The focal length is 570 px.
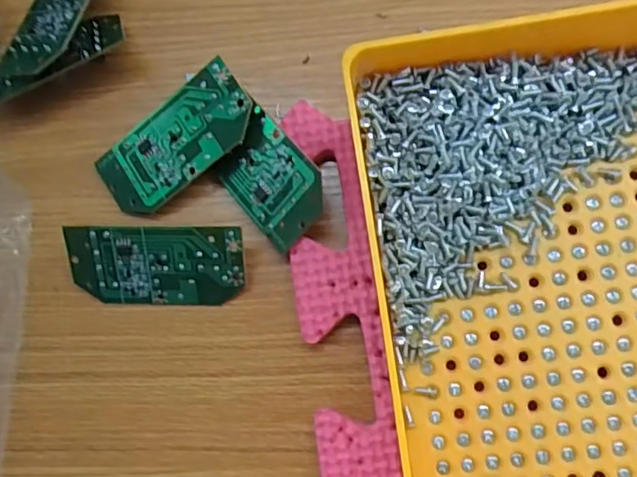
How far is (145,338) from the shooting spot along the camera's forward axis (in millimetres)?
197

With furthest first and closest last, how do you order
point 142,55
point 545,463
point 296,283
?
point 142,55
point 296,283
point 545,463

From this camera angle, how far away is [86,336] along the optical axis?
0.198 metres

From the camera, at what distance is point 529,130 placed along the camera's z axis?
16.8 cm

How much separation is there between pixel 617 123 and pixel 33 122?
199 mm

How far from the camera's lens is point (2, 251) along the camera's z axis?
0.199 meters

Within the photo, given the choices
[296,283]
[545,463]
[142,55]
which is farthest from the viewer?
[142,55]

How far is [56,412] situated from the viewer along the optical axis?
0.646ft

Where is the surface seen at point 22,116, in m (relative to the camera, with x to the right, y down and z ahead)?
(-0.109, -0.045, 0.210)

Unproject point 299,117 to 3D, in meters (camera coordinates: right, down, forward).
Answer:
(-0.006, -0.042, 0.197)

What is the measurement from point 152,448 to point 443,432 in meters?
0.098

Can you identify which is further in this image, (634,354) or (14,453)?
(14,453)

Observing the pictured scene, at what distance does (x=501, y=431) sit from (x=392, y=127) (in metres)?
0.094

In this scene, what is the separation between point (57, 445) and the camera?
19.5cm

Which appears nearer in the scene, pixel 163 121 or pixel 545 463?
pixel 545 463

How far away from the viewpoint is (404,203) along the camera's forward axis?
16.8 cm

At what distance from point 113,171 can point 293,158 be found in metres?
0.066

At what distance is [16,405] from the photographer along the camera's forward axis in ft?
0.629

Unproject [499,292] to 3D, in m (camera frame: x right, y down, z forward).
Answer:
(0.053, 0.016, 0.170)

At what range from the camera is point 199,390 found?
0.194 metres

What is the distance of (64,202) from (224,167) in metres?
0.062

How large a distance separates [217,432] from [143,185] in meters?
0.088

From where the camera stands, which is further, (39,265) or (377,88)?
(39,265)
